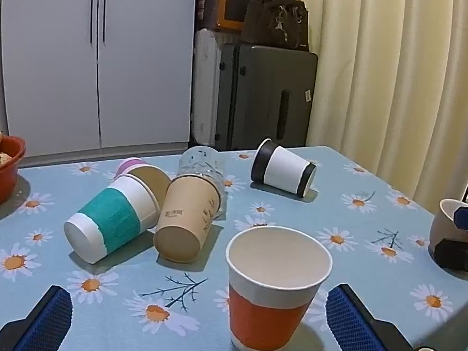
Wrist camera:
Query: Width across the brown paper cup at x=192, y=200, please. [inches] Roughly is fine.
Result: 2 in
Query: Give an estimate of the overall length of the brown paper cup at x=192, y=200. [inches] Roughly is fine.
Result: 4 in
